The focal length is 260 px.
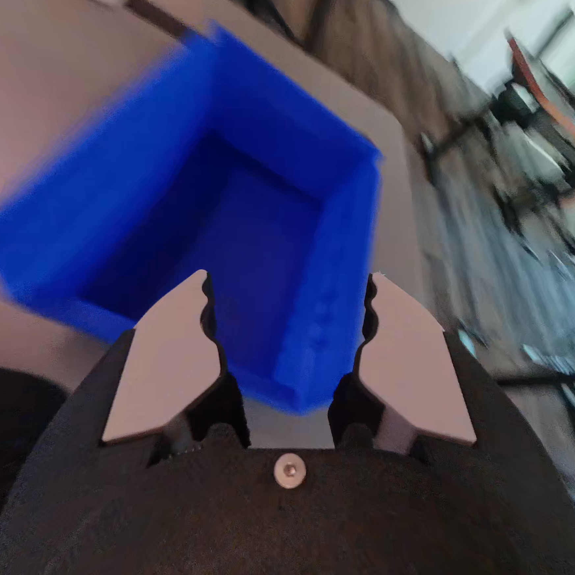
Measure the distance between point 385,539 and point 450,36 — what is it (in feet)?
17.326

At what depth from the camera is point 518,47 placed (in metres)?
1.670

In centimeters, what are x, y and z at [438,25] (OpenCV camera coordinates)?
(195.4, -340.2, 342.3)

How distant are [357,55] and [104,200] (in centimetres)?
307.9

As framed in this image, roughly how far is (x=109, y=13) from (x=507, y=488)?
548 mm

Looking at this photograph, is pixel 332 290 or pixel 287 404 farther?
pixel 332 290

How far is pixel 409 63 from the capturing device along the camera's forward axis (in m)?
2.932

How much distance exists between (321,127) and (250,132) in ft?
0.290

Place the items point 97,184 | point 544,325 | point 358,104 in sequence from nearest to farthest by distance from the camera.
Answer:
point 97,184, point 358,104, point 544,325

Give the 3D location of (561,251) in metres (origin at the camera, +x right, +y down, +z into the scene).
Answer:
(3.038, -0.406, 2.906)

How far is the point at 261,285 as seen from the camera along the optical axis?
0.953ft

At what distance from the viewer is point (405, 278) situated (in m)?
0.410

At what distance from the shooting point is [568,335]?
87.22 inches

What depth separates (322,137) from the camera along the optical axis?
31.2cm

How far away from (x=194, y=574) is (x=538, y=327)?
2.808 metres

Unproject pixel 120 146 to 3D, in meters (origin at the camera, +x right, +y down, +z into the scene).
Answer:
(-0.117, -0.099, 0.186)

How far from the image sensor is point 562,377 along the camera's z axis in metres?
1.096

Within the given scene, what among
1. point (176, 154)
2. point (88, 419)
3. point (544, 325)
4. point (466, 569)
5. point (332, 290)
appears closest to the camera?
point (466, 569)

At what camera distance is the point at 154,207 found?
0.269m

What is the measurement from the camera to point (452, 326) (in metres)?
1.569

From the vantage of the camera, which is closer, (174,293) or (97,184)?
(174,293)

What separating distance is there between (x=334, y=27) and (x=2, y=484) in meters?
3.352
